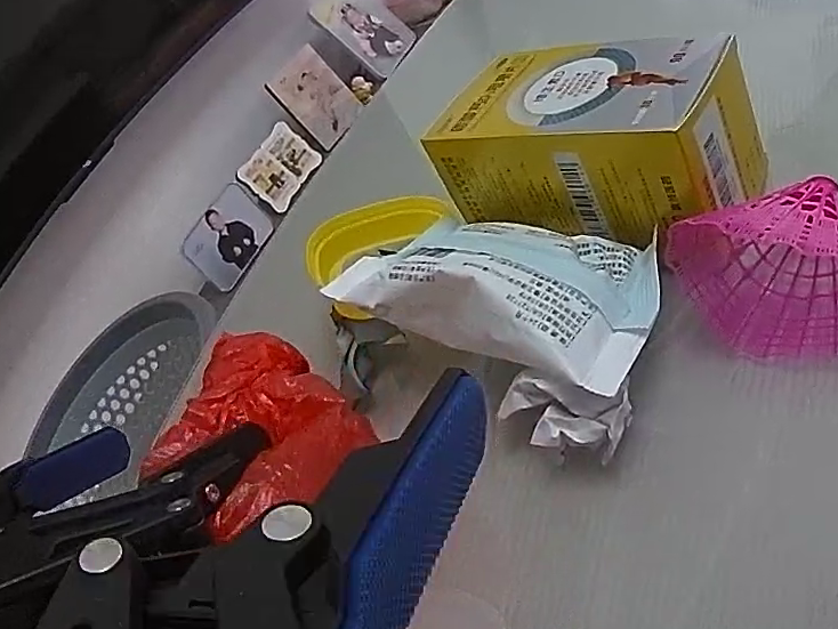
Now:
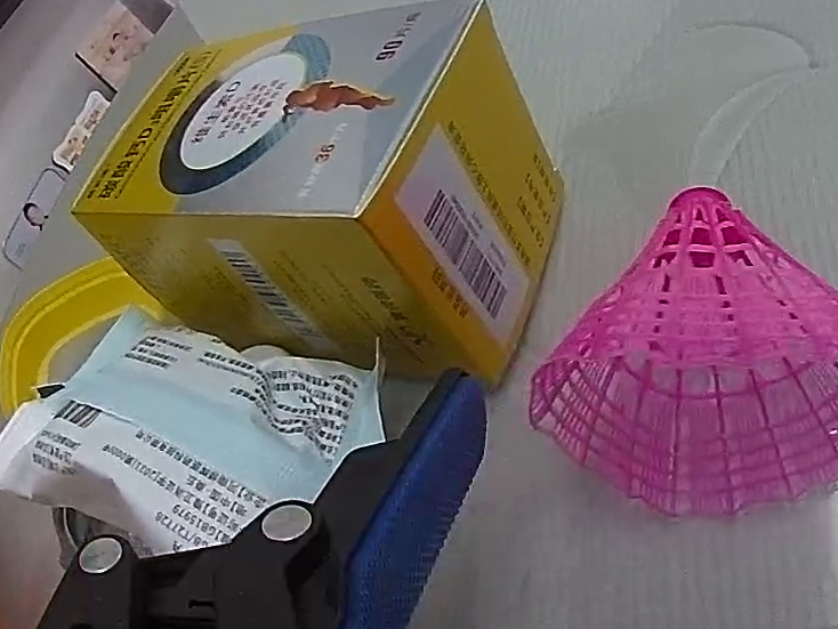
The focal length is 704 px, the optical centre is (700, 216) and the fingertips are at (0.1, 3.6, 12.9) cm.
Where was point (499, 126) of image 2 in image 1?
[739, 111]
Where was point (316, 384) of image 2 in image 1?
[609, 251]
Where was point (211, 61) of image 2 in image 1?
[531, 60]
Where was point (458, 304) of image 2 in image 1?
[712, 203]
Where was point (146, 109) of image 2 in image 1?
[477, 85]
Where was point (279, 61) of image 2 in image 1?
[593, 61]
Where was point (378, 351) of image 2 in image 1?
[656, 232]
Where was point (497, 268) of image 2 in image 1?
[732, 192]
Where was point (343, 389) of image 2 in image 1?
[627, 256]
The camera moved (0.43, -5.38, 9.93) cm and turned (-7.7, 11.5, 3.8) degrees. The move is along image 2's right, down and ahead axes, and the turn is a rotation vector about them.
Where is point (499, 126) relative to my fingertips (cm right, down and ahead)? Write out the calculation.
Same point in image 1: (739, 111)
Lens distortion: small
Corrected for the turn = (739, 111) rotated by (7.7, -11.5, -3.8) degrees = (585, 12)
Disparity in y = 12 - 126 = -114 px
Pixels from centre = 12 - 216 = -204 px
Depth = (focal length * move down - pixels from centre * move ahead) / disparity = (704 * (-5.38) - (-204) * 9.93) / (-114) = (-3787.52 - (-2025.72)) / (-114) = -1761.8 / (-114) = 15.5 cm
Right of the camera: about -4.6 cm
Down from the camera: about -2.0 cm
Offset = (right, down, depth) - fingertips = (-4.6, -2.0, 15.5) - (0.1, 3.6, 12.9) = (-4.7, -5.6, 2.6) cm
Between the fingers? no
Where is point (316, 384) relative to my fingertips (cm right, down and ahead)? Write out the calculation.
Same point in image 1: (609, 251)
Lens distortion: too large to triangulate
Depth: about 13.5 cm
Right of the camera: about -8.4 cm
Down from the camera: about 3.7 cm
Offset = (right, down, depth) - fingertips = (-8.4, 3.7, 13.5) - (0.1, 3.6, 12.9) = (-8.5, 0.1, 0.6) cm
Between the fingers? no
